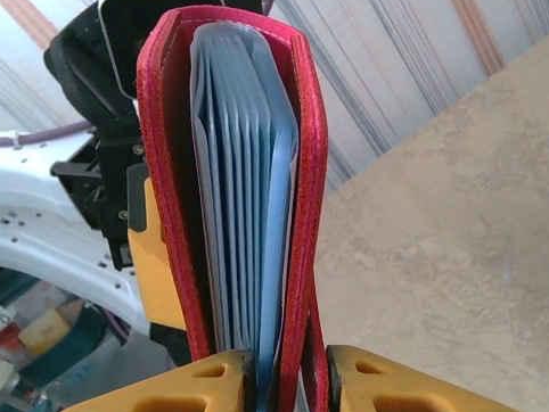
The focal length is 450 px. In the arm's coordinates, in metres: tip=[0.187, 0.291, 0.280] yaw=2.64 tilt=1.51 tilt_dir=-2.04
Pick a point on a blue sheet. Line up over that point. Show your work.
Blue sheet: pixel (275, 277)
Where the gripper would land: (292, 367)
Offset right in the image ~ 0.014 m, after correcting for the viewing angle (in raw pixels, the point is left of the landing spot)
Offset up in the image ~ -0.006 m, after correcting for the viewing angle (in raw pixels, the point is above the landing spot)
Image right, in the arm's axes = (cos(yaw), sin(yaw)) = (cos(2.64), sin(2.64)) = (-0.877, 0.481)
Image up, in the arm's axes = (-sin(yaw), cos(yaw)) = (-0.481, -0.877)
Move = offset right * image right + offset up * image up = 0.014 * (-0.877, 0.481) + (-0.006) * (-0.481, -0.877) = (-0.009, 0.012) m
New position = tip + move = (0.187, 0.291) + (-0.009, 0.012) = (0.178, 0.303) m
Distance to move = sqrt((-0.009)**2 + 0.012**2) = 0.015 m
Lined up already (within 0.02 m)? 0.015 < 0.02, so yes
